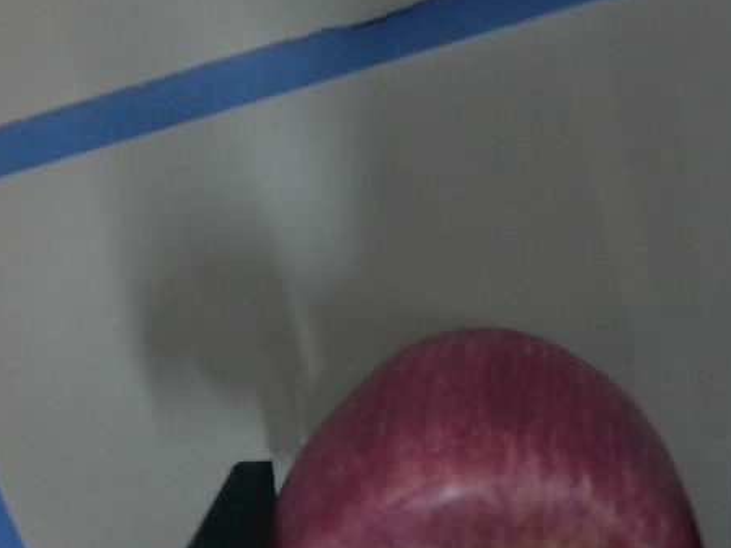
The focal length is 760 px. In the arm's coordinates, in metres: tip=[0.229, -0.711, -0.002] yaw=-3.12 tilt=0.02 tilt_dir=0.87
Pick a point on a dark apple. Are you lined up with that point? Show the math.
Dark apple: pixel (488, 465)
Where the gripper would land: (502, 474)
Offset right in the image: about -0.005 m
Offset up in the image: about 0.018 m
Image right, in the arm's axes = (cos(yaw), sin(yaw)) = (cos(-3.12), sin(-3.12)) = (-1.000, -0.022)
Image up, in the arm's axes = (-sin(yaw), cos(yaw)) = (0.022, -1.000)
Move = offset right * image right + offset up * image up = -0.005 * (-1.000, -0.022) + 0.018 * (0.022, -1.000) = (0.005, -0.018) m
New position = tip + move = (0.229, -0.711) + (0.005, -0.018) = (0.234, -0.729) m
Length of the move = sqrt(0.005^2 + (-0.018)^2) = 0.019 m
Lined up (within 0.02 m)? 0.019 < 0.02, so yes
